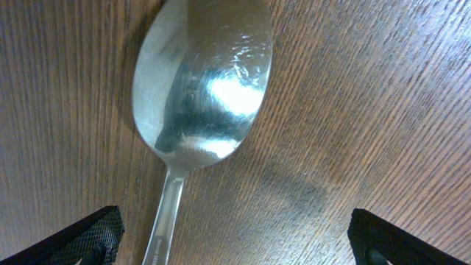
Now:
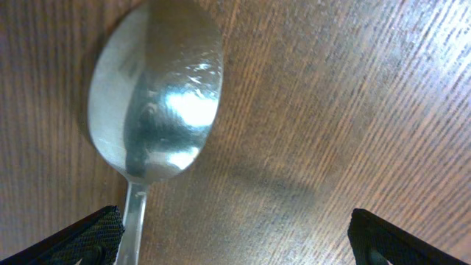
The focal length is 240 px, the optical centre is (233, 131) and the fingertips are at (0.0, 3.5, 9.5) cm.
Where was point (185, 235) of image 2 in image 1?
[217, 223]
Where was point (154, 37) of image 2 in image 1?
[201, 17]
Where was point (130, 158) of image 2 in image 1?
[173, 142]
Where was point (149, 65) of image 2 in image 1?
[195, 47]
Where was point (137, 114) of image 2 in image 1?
[180, 98]
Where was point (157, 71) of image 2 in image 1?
[204, 52]
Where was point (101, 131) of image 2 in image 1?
[144, 114]
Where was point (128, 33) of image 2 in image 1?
[176, 9]
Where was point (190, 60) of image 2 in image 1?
[238, 41]
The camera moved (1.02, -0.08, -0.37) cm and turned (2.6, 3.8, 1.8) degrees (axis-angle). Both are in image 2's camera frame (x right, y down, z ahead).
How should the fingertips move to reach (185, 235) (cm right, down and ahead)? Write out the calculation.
Same point in image 1: (217, 223)
Lens distortion: small
Corrected for the turn = (217, 223) rotated by (-2.6, -3.8, -1.8) degrees = (204, 237)
Parallax in x = 204 - 185 = 19 px
Pixels from centre = 204 - 233 = -29 px
Depth = (focal length * move right - pixels from centre * move ahead) / parallax = (240 * 1.02 - (-29) * (-0.37)) / 19 = (244.8 - 10.73) / 19 = 234.07 / 19 = 12.3 cm
Right of the camera = (x - centre x) * depth / focal length = (185 - 233) * 12.3 / 240 = -2.5 cm
Down from the camera = (y - centre y) * depth / focal length = (235 - 131) * 12.3 / 240 = 5.3 cm
Offset = (right, down, depth) - fingertips = (-2.5, 5.3, 12.3) - (0.0, 3.5, 9.5) = (-2.5, 1.8, 2.8) cm
Would the fingertips close on that exact spot? no
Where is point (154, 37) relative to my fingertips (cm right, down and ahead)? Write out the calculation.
Same point in image 1: (201, 17)
Lens distortion: small
Corrected for the turn = (201, 17) rotated by (-2.6, -3.8, -1.8) degrees = (182, 30)
Parallax in x = 182 - 154 = 28 px
Pixels from centre = 182 - 233 = -51 px
Depth = (focal length * move right - pixels from centre * move ahead) / parallax = (240 * 1.02 - (-51) * (-0.37)) / 28 = (244.8 - 18.87) / 28 = 225.93 / 28 = 8.1 cm
Right of the camera = (x - centre x) * depth / focal length = (154 - 233) * 8.1 / 240 = -2.7 cm
Down from the camera = (y - centre y) * depth / focal length = (37 - 131) * 8.1 / 240 = -3.2 cm
Offset = (right, down, depth) - fingertips = (-2.7, -3.2, 8.1) - (0.0, 3.5, 9.5) = (-2.7, -6.7, -1.4) cm
Would the fingertips close on that exact spot? no
